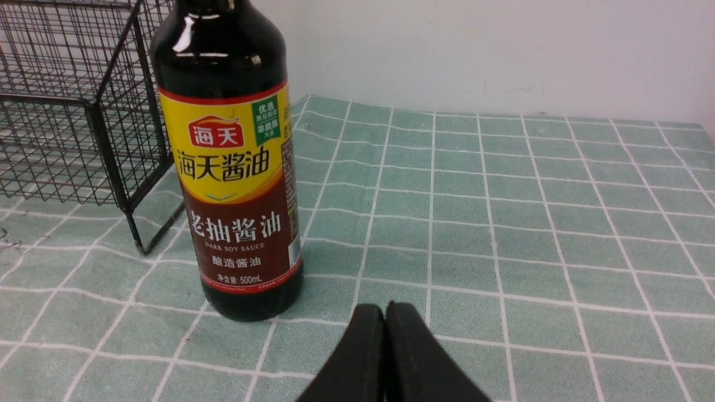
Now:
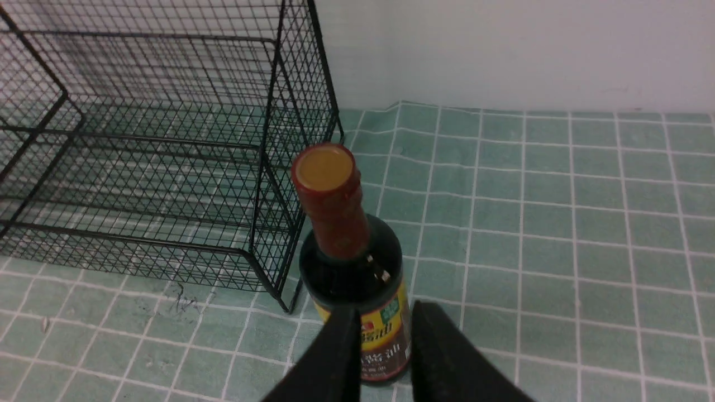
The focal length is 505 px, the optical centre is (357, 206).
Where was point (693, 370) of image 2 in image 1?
[630, 298]
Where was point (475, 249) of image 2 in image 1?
[382, 203]
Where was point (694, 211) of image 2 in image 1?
[605, 179]
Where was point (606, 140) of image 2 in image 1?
[514, 132]
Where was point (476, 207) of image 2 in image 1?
[384, 173]
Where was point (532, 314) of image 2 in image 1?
[444, 253]
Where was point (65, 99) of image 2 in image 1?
out of view
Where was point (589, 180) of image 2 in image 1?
[499, 156]
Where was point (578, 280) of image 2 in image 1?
[494, 227]
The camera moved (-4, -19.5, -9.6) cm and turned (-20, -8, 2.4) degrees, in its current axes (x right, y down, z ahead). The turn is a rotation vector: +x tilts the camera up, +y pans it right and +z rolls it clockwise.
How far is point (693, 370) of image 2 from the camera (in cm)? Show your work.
In image 1: (630, 298)
Lens distortion: small
Corrected for the turn = (630, 298) rotated by (20, 8, -2.4) degrees = (730, 106)
Shift in y = 106 - 370 = -264 px
Pixels from centre = 106 - 206 = -100 px
Depth = (focal length × move down - pixels from centre × move ahead) / shift = (505 × (-19.5) - (-100) × (-9.6)) / (-264) = (-9847.5 - 960) / (-264) = -10807.5 / (-264) = 40.9 cm
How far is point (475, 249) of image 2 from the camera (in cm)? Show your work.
In image 1: (382, 203)
Lens distortion: small
Corrected for the turn = (382, 203) rotated by (20, 8, -2.4) degrees = (454, 14)
Shift in y = 14 - 249 = -235 px
Pixels from centre = 14 - 206 = -192 px
Depth = (focal length × move down - pixels from centre × move ahead) / shift = (505 × (-19.5) - (-192) × (-9.6)) / (-235) = (-9847.5 - 1843.2) / (-235) = -11690.7 / (-235) = 49.7 cm
